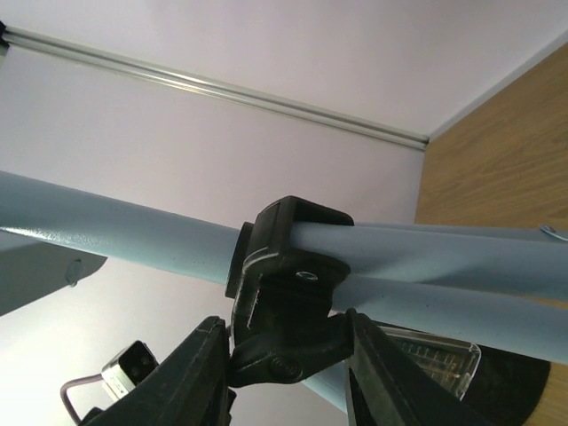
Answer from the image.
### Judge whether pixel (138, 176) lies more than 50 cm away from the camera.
yes

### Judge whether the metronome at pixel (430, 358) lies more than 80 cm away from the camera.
no

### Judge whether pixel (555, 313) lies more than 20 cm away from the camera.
no

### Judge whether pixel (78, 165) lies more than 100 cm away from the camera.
no

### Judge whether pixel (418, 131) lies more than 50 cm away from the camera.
yes

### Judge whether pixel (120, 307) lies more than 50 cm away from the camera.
yes

